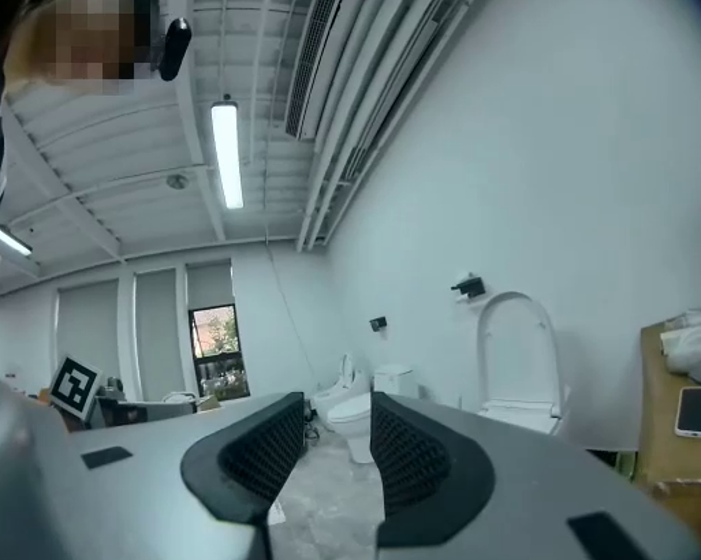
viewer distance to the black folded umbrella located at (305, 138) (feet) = No black folded umbrella in view
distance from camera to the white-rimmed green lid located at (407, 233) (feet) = Not in frame
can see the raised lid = True
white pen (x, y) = Not found
